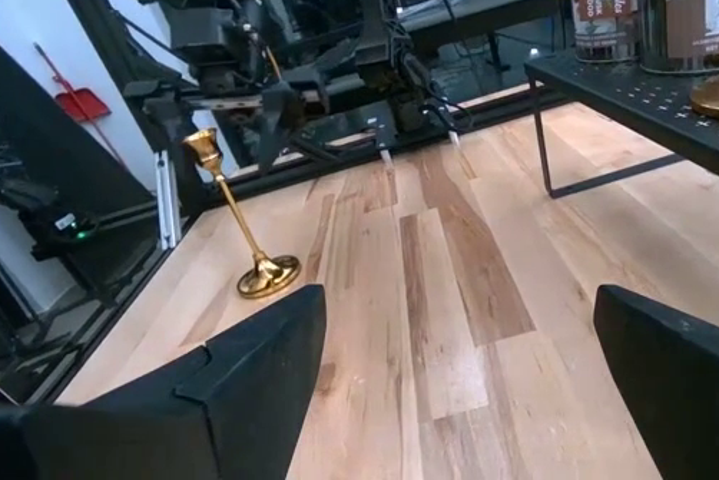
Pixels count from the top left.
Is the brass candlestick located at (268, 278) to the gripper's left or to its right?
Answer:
left
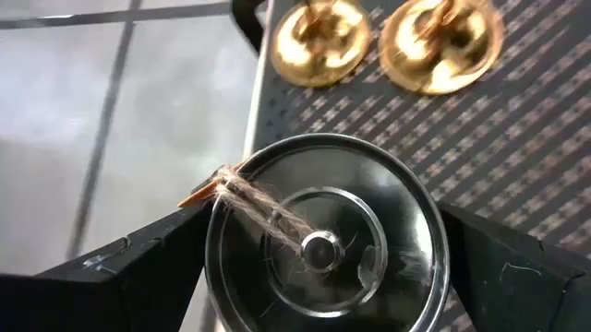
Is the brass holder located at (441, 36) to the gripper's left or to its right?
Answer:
right
